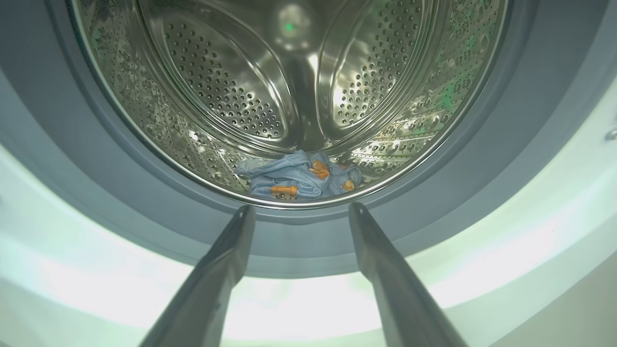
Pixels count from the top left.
[request] between the steel drum @ (299, 72) and the spot at pixel (315, 283) which is further from camera
[reply] steel drum @ (299, 72)
[request] What's the depth to the spot at pixel (451, 243) in centimeters?
[reply] 19.6
[request] How much greater is the camera distance to the spot at pixel (373, 20) than to the spot at pixel (536, 166) in centimeters?
[reply] 24.6
[request] Estimate how far from the lens the grey gasket @ (97, 159) is. I need it in centimeters.
[reply] 14.6
[request] The spot at pixel (551, 260) is how far from the camera in centimeters?
[reply] 19.2
[request] Can you measure the spot at pixel (373, 20) to the grey gasket @ (97, 159) in centimeters?
[reply] 42.1
[request] From where the camera stands, is the spot at pixel (256, 331) or the spot at pixel (544, 242) closer?
[reply] spot at pixel (544, 242)
